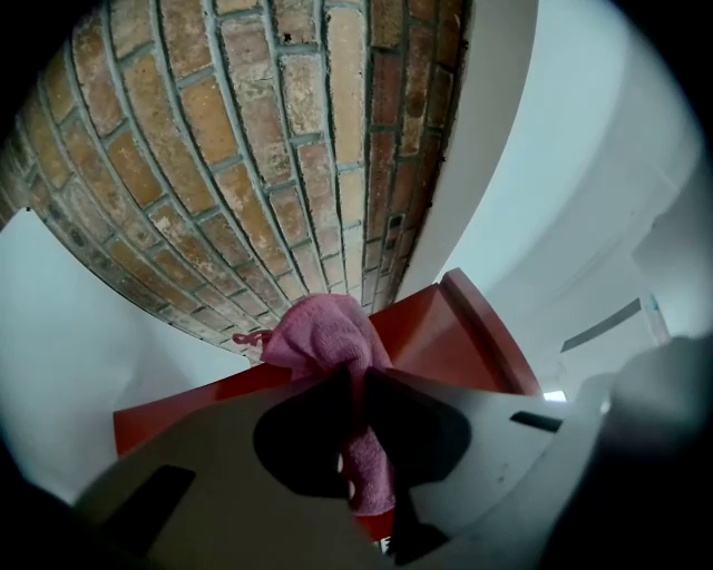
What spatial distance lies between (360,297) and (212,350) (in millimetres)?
547

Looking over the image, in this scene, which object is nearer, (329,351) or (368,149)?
(329,351)

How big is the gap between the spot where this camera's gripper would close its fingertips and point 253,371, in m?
0.102

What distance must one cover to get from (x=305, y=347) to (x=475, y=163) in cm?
33.7

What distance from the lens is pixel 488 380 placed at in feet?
0.372

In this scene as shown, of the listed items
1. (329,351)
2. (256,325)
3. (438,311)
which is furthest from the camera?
(256,325)

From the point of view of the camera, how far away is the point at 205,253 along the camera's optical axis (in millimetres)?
233

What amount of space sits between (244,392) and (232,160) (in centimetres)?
26.9

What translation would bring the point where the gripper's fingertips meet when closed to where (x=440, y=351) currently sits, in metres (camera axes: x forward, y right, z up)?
(0.023, 0.068, -0.004)

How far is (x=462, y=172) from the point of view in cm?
22.5

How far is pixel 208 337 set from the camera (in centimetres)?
40.3

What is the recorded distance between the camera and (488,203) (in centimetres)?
23.1

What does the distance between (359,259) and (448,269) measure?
236 millimetres

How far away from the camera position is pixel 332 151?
212 millimetres

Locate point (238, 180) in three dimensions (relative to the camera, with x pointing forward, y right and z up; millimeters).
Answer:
(184, -160, 148)

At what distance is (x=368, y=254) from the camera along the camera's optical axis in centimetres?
44.8

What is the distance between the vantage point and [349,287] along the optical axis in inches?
21.36

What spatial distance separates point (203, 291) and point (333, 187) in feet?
1.100

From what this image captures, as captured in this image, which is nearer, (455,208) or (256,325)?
(455,208)

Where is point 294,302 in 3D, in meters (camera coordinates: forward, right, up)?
(0.468, -0.171, -0.046)

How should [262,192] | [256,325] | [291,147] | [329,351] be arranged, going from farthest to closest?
[256,325] > [262,192] > [291,147] > [329,351]

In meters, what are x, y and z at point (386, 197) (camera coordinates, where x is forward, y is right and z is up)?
(0.322, 0.066, 0.185)

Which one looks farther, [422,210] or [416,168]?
[422,210]

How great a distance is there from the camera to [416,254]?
0.461 meters

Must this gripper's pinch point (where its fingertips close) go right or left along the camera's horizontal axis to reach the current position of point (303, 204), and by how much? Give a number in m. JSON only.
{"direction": "left", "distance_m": 0.094}

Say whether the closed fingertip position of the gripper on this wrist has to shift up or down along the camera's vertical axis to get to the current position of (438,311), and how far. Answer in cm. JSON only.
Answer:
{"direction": "up", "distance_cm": 2.9}

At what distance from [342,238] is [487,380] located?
34.5 centimetres
